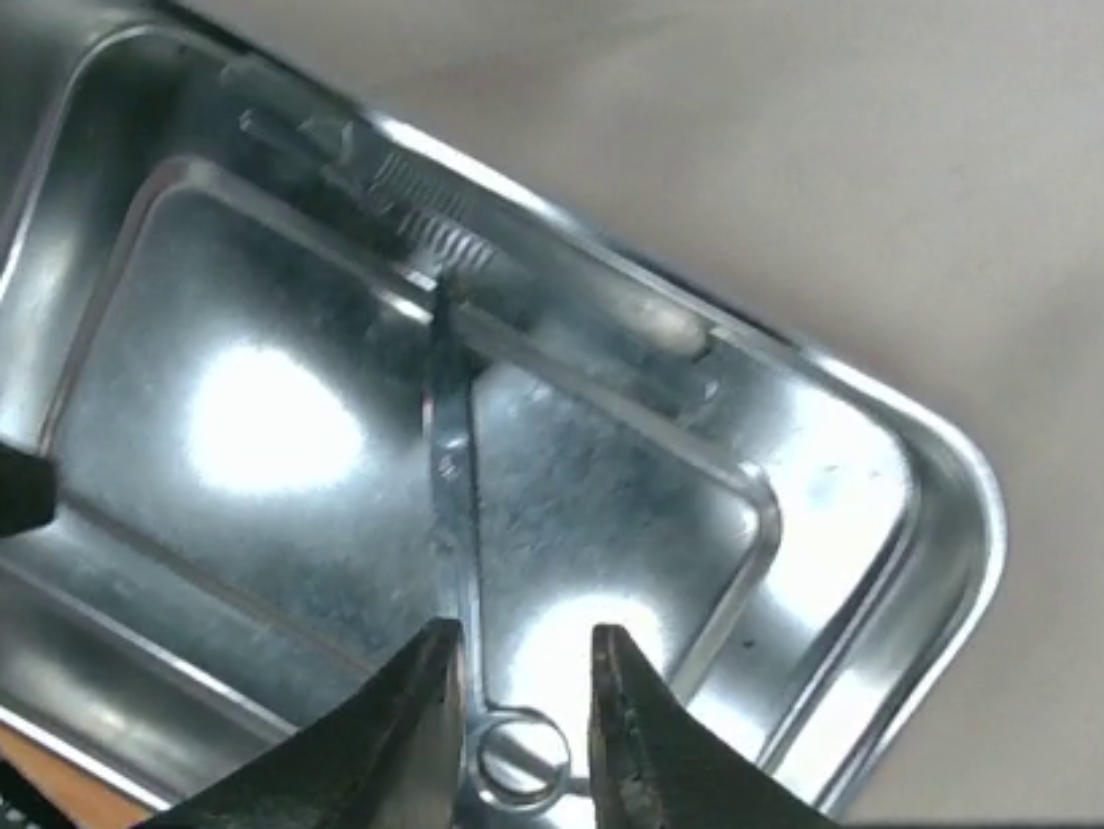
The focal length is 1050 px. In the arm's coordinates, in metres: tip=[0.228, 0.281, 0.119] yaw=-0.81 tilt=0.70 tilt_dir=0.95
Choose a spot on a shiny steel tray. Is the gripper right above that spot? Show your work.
Shiny steel tray: pixel (179, 283)
Where the gripper would land: (604, 518)
Gap right in the image: about -0.103 m
Gap up in the image: about 0.054 m
Image right, in the arm's axes = (cos(yaw), sin(yaw)) = (cos(-0.81), sin(-0.81)) = (0.689, -0.724)
Image up, in the arm's axes = (-sin(yaw), cos(yaw)) = (0.724, 0.689)
Move = gap right * image right + gap up * image up = -0.103 * (0.689, -0.724) + 0.054 * (0.724, 0.689) = (-0.032, 0.112) m
Target = tip + move = (0.228, 0.281) + (-0.032, 0.112) = (0.196, 0.393) m
Distance to move = sqrt((-0.032)^2 + 0.112^2) = 0.116 m
Lined up (within 0.02 m)? 0.116 >= 0.02, so no
